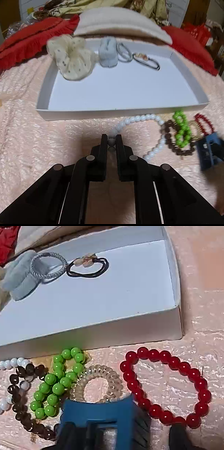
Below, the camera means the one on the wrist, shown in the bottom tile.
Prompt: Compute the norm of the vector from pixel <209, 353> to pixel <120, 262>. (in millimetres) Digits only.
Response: 184

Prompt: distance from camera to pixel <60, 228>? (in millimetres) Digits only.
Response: 415

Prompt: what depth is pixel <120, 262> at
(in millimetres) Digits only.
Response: 291

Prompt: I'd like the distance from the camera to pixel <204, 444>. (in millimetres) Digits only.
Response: 117

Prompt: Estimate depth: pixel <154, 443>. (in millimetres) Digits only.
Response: 128

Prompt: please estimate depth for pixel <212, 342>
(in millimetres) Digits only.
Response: 164

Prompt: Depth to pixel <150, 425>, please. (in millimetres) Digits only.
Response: 137

